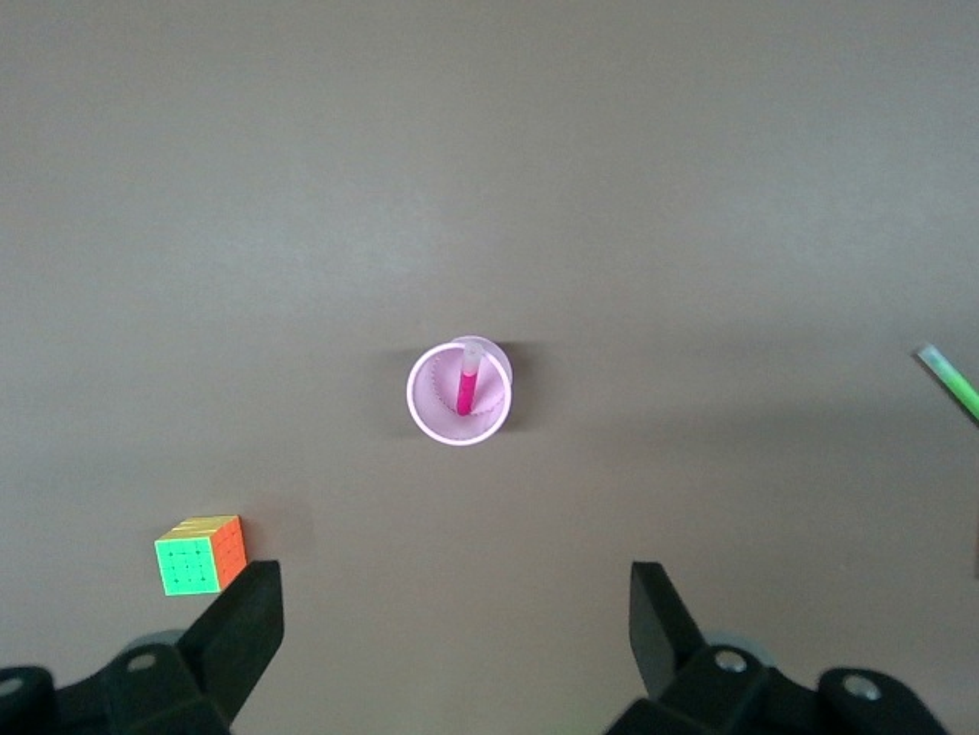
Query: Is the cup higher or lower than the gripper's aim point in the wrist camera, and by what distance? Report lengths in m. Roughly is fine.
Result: up 0.01
